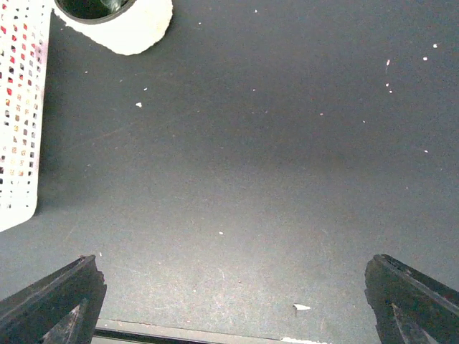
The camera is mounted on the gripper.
Compared with panning left, does panning the camera right carry more or less chance of the white basket at (24, 34) blocking the middle of the view?

less

From the wrist camera's view, which side of the white plush ornament faces away from the gripper: right or left?

left

If this photo were mirrored left to right, would the white plush ornament end up on the right half?

yes

If every pixel's x were replaced by width minus x, which side would the white basket at (24, 34) land on, right or left?

right

